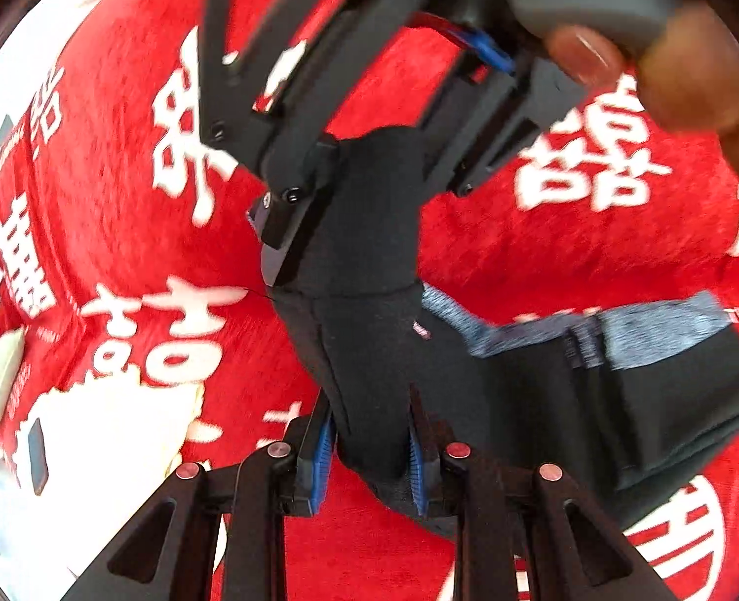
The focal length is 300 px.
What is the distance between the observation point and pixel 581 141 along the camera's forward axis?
0.645ft

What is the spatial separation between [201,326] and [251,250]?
142 millimetres

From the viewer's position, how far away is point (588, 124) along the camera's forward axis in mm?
183

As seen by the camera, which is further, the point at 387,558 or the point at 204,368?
the point at 204,368

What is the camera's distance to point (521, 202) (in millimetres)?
246

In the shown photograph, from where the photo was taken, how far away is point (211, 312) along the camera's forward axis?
37.5 centimetres

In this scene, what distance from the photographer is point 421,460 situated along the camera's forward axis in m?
0.072

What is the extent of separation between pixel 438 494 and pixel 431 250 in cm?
24.4

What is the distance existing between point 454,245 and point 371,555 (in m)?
0.293

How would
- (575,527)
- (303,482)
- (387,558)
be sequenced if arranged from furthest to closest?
(387,558), (303,482), (575,527)

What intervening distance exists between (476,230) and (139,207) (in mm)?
374

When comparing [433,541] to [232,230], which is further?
[232,230]

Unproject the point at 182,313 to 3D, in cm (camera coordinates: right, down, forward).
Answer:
(-27.1, 1.7, 38.4)

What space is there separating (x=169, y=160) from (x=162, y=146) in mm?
18

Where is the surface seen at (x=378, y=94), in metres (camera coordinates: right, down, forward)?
(0.007, -0.163, 0.202)

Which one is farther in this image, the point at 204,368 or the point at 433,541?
the point at 204,368

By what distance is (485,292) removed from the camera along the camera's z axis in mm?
303

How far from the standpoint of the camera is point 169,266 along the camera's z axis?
34.2cm

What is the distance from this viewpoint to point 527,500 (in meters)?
0.056

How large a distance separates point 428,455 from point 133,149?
369 mm

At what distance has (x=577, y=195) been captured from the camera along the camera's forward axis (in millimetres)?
233

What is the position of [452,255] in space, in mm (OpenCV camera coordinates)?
(79, -44, 284)

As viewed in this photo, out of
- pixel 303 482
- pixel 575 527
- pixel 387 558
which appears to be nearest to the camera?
pixel 575 527
